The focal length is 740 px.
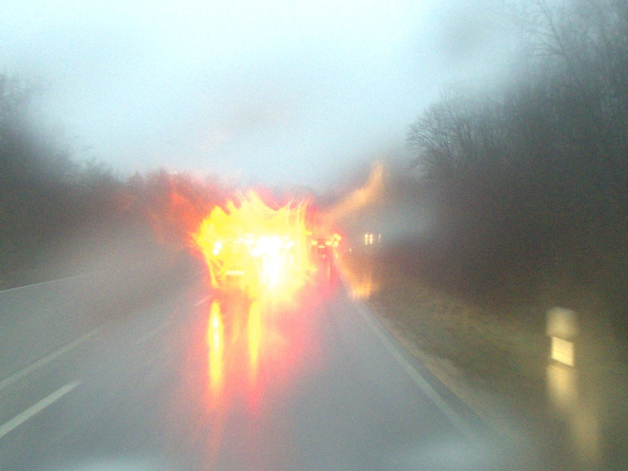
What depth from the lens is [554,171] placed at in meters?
22.9

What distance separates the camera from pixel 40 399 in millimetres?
6764

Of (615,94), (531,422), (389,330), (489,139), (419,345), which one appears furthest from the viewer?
(489,139)

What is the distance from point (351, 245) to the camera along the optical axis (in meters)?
55.9

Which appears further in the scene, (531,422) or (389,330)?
(389,330)

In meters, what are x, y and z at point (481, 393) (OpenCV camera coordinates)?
(1.84, 1.65, 8.13)

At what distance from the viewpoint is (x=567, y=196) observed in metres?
21.5

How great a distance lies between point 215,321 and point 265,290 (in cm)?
165

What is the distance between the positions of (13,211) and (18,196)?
0.96 meters

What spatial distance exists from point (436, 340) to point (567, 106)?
12.4 m

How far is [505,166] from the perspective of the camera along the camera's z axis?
27.2 meters

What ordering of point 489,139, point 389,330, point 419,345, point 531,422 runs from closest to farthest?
point 531,422 < point 419,345 < point 389,330 < point 489,139

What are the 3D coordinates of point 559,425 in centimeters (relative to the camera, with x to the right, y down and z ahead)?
(202, 149, 611)

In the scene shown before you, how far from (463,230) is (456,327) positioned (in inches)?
769

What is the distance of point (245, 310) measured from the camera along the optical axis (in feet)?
68.4

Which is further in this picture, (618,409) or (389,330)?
(389,330)

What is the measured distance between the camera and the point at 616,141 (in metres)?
24.8

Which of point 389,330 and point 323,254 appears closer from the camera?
point 389,330

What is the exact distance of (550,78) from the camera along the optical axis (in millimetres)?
25795

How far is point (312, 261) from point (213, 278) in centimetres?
3658

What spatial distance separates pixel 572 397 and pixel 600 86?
1633 cm

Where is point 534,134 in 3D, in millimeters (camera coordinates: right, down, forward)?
(6612, -2867, 22321)

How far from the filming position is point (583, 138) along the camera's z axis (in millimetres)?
21922
